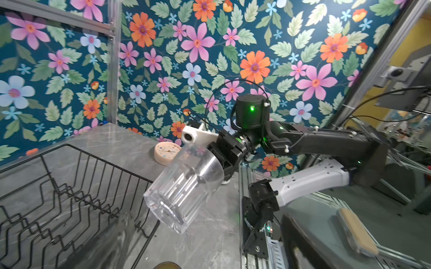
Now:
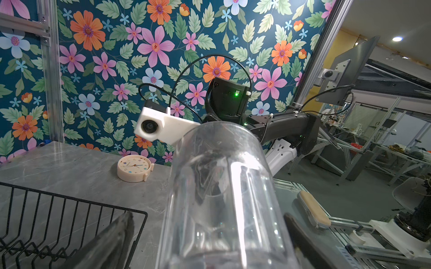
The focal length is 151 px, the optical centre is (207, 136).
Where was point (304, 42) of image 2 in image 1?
[366, 35]
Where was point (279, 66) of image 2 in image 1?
[328, 63]
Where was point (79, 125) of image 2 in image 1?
[128, 111]
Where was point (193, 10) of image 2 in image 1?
[236, 5]
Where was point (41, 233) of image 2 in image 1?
[95, 192]
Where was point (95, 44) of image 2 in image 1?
[147, 42]
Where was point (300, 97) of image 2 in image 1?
[353, 99]
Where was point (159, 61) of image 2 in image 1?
[199, 57]
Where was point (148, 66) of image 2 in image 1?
[189, 61]
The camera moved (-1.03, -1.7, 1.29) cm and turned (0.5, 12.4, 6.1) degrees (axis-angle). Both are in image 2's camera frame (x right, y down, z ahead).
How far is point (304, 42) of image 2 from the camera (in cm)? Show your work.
Same point in image 1: (366, 35)
Lens distortion: small, but non-square pixels can throw off triangulation
Depth ≈ 62.0 cm
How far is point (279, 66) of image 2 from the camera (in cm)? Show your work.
Same point in image 1: (328, 63)
Lens distortion: small, but non-square pixels can throw off triangulation
Depth ≈ 64.9 cm
